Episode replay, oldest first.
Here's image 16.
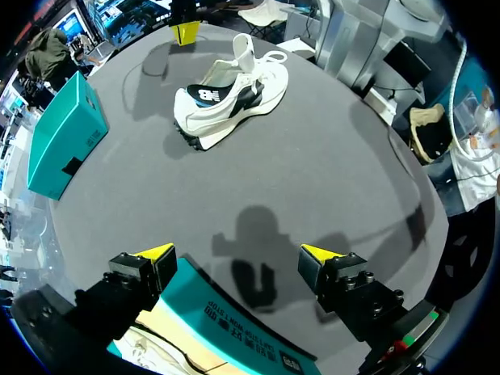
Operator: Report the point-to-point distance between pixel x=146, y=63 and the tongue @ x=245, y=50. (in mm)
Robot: I'd say 484 mm.
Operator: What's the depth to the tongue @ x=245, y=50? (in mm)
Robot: The depth is 223 mm.
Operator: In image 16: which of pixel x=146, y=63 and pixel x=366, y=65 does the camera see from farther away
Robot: Pixel x=366, y=65 is further away.
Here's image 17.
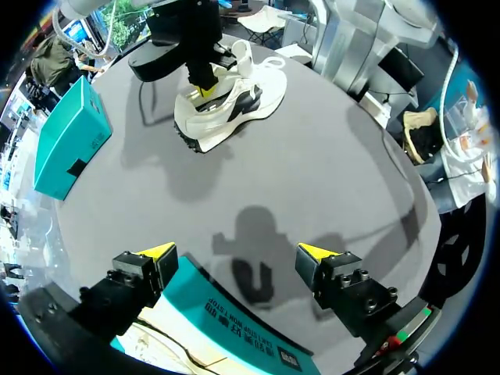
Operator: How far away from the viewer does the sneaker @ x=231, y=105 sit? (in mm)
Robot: Roughly 264 mm.
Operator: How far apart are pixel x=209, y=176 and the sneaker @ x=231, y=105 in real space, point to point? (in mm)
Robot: About 137 mm, straight-line.
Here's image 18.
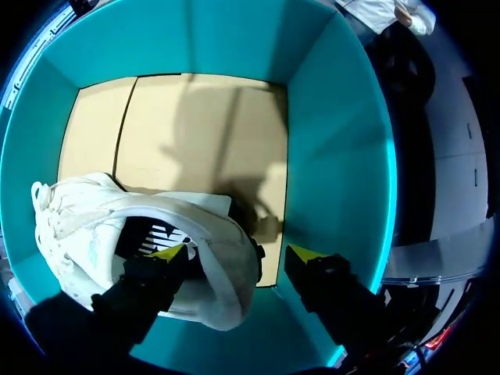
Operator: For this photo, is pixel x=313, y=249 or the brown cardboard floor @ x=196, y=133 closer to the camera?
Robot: The closer one is pixel x=313, y=249.
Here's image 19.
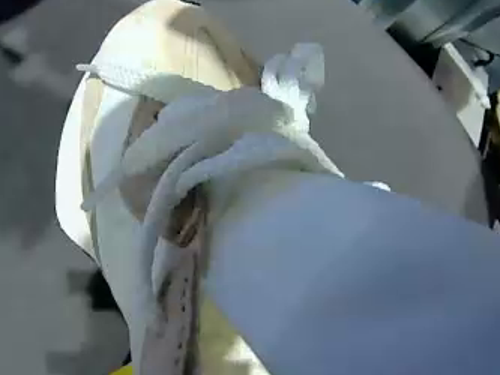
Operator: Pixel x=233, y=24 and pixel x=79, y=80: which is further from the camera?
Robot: It would be pixel x=233, y=24.
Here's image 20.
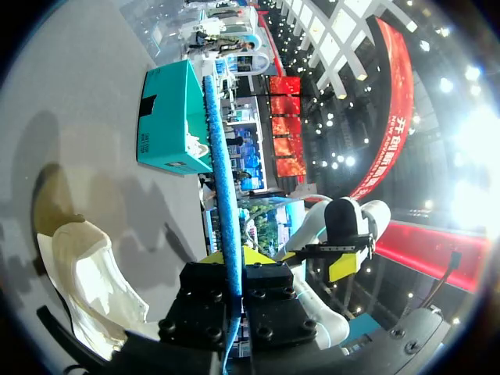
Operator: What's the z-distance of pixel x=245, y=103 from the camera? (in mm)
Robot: Pixel x=245, y=103 sits about 6587 mm away.
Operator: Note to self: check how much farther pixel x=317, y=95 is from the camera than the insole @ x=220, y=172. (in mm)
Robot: I'd say 5390 mm.
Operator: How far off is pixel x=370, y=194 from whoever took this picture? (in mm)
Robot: About 4020 mm from the camera.
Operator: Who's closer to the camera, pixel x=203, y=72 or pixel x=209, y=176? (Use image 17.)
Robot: Pixel x=203, y=72 is nearer the lens.
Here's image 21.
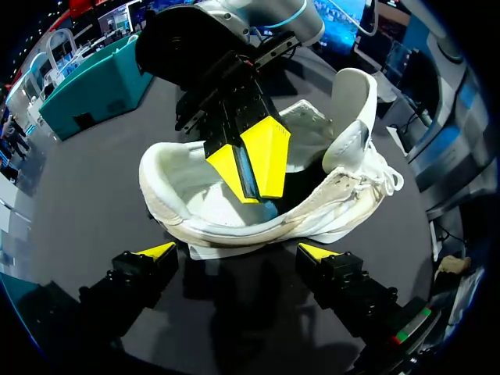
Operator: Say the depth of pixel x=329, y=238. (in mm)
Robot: Maybe 164 mm.
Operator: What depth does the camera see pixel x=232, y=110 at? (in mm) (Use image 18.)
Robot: Its depth is about 183 mm.
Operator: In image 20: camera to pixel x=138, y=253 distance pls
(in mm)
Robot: Looks like 307 mm.
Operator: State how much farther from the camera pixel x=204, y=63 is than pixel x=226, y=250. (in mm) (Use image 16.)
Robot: My estimate is 136 mm.
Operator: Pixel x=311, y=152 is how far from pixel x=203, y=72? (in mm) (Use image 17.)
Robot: That's roughly 259 mm.
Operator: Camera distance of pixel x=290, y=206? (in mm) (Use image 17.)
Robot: Around 294 mm.
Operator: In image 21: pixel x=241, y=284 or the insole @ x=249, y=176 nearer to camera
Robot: The insole @ x=249, y=176 is in front.
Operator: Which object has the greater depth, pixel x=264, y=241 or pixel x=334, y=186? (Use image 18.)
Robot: Pixel x=264, y=241 is the farther one.
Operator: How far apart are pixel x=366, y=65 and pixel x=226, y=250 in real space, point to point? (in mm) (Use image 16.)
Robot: Best guess: 904 mm.
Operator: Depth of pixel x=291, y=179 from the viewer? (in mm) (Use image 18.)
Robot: The camera is 180 mm from pixel x=291, y=179.
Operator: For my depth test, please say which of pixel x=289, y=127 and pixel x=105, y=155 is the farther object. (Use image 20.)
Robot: The farther one is pixel x=289, y=127.
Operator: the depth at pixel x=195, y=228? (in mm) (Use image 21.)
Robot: About 90 mm.
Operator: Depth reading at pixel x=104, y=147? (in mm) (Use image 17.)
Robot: Its depth is about 336 mm.
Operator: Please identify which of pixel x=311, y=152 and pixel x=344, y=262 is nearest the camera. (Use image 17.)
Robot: Pixel x=344, y=262.
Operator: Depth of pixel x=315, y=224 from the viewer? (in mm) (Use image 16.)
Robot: I'd estimate 288 mm.
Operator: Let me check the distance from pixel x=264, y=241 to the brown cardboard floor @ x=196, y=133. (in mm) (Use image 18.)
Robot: About 147 mm.
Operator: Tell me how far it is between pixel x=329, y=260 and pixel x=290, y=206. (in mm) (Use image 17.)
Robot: approx 223 mm
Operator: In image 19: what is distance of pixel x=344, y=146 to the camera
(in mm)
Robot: I'd estimate 258 mm.
